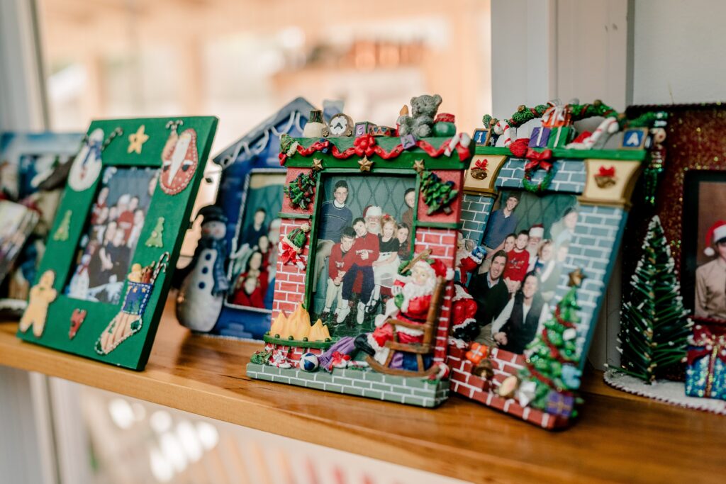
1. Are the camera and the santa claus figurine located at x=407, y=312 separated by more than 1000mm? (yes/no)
no
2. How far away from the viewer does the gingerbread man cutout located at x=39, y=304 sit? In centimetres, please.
From the lens, the gingerbread man cutout located at x=39, y=304 is about 62.6cm away.
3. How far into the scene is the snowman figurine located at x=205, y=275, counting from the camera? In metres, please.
The z-distance from the camera to the snowman figurine located at x=205, y=275 is 0.638m.
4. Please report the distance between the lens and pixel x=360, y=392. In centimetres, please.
Pixel x=360, y=392 sits 49.6cm from the camera.
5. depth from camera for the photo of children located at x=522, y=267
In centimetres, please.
The z-distance from the camera to the photo of children located at x=522, y=267 is 49.4cm.
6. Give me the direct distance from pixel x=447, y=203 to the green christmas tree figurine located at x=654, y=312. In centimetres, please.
The direct distance between pixel x=447, y=203 and the green christmas tree figurine located at x=654, y=312 works out to 14.2cm.
